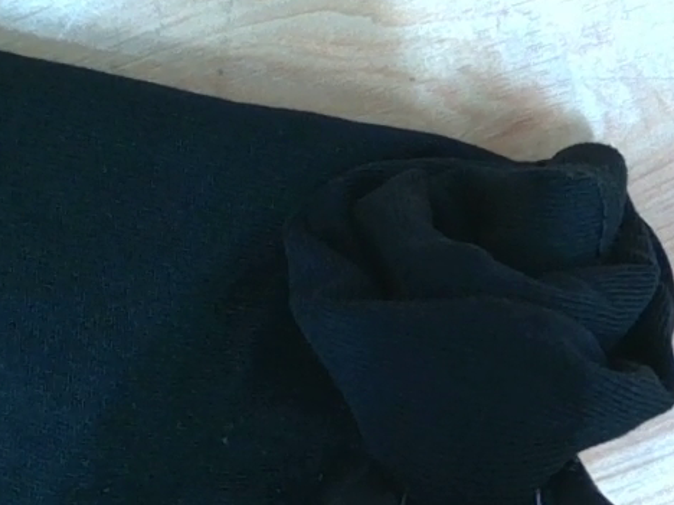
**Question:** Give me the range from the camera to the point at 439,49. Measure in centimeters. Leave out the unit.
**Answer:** 13.9

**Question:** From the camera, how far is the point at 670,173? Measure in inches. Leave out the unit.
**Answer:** 5.7

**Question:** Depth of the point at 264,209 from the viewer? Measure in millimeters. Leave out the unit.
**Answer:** 145

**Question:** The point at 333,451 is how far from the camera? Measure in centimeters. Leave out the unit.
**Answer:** 15.8

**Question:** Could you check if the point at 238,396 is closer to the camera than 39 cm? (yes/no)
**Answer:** yes

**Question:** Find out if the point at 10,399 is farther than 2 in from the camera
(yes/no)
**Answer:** yes

